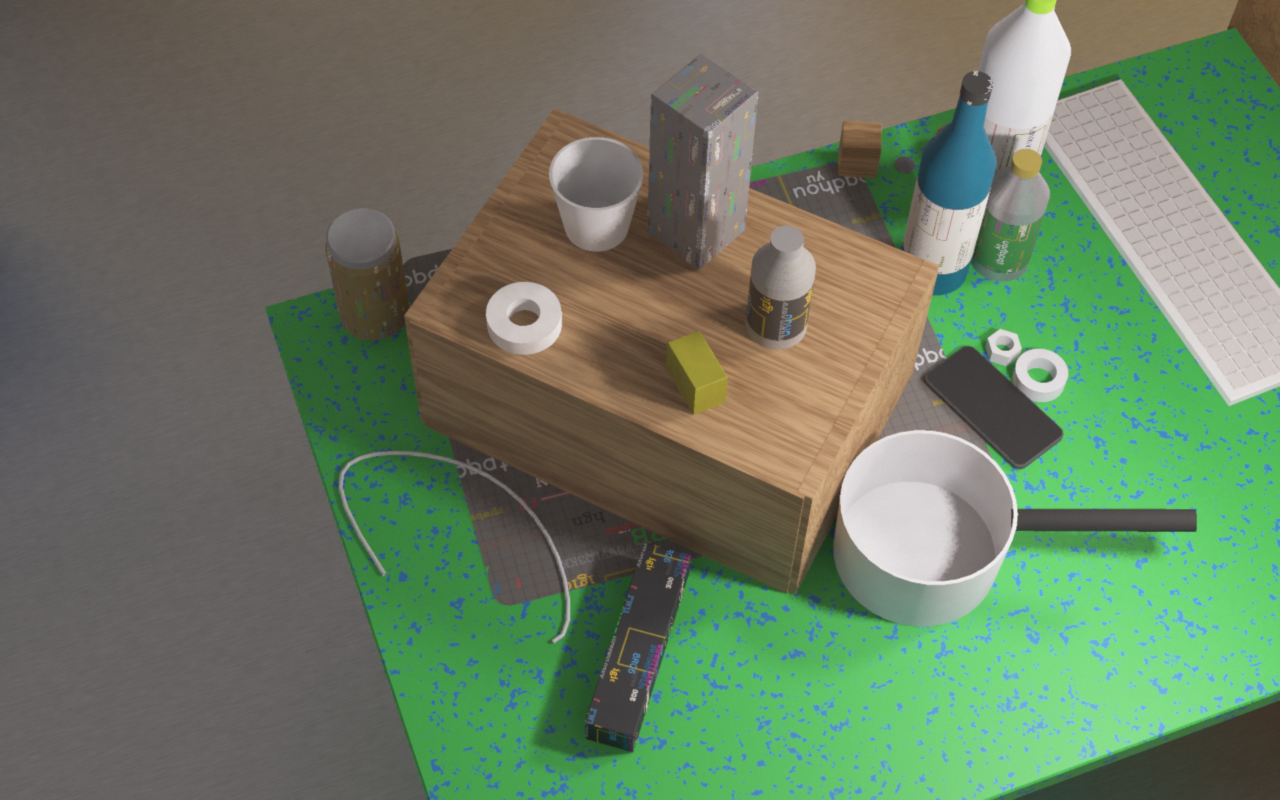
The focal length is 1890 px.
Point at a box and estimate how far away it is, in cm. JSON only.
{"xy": [637, 648], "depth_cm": 179.0}
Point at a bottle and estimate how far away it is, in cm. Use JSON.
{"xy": [780, 290], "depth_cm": 171.5}
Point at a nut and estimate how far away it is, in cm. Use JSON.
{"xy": [1004, 340], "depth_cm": 202.7}
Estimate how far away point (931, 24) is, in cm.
322.8
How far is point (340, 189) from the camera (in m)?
3.017
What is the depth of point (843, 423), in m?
1.750
